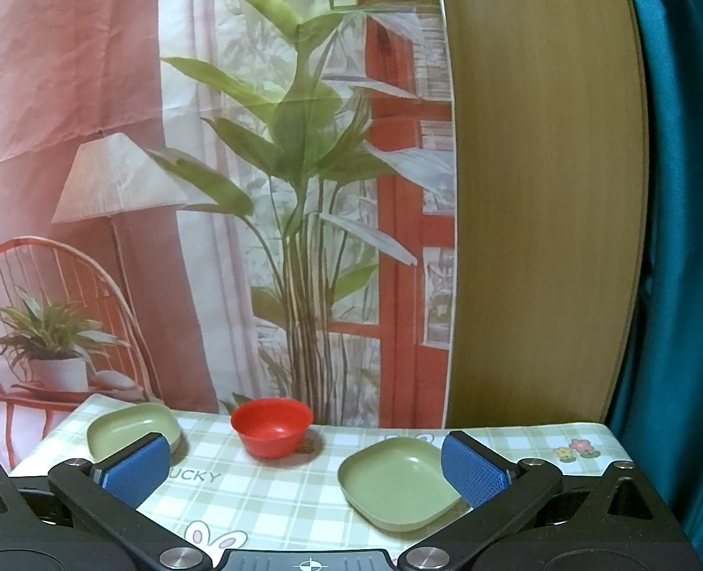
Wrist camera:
What is the distance between the camera and point (244, 12)?
It's roughly 48.3 centimetres from the lens.

What's the spatial distance between the green checked cloth at (280, 498) and point (47, 139)? If it isn't there, say "missing".
It's about 64.9 centimetres.

Do you see a wooden panel anywhere?
Yes.

